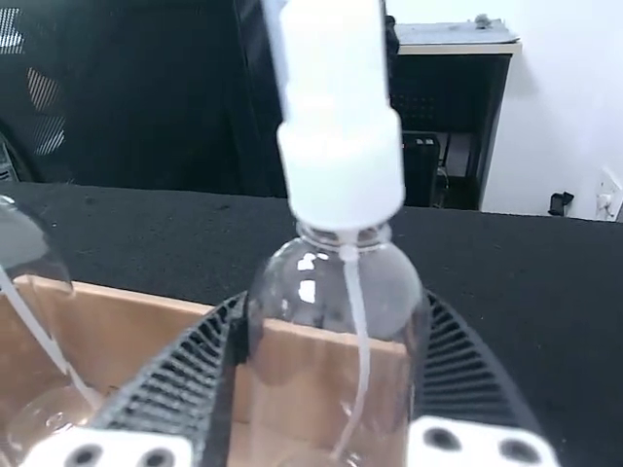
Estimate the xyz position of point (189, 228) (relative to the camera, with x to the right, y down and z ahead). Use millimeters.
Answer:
(-72, -1, 275)

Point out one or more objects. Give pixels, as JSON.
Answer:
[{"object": "capped bottle", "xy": [335, 337]}]

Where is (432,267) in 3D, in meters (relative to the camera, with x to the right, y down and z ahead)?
(0.071, 0.021, 0.247)

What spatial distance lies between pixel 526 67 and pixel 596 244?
4.167ft

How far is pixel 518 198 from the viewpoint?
1.463 metres

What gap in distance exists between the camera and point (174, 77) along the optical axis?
0.504 m

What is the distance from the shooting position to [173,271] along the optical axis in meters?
0.243

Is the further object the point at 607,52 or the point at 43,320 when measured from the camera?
the point at 607,52

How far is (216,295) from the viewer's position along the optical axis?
229 mm

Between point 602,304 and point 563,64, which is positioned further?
point 563,64

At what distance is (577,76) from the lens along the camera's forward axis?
3.925 ft

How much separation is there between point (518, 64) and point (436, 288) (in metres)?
1.349

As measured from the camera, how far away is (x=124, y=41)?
0.479 metres

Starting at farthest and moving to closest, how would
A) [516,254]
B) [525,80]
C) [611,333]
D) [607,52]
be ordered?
1. [525,80]
2. [607,52]
3. [516,254]
4. [611,333]

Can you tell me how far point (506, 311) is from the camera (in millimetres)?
217

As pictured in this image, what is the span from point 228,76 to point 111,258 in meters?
0.320

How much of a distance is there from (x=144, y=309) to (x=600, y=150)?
1342 millimetres

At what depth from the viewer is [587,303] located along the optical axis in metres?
0.219
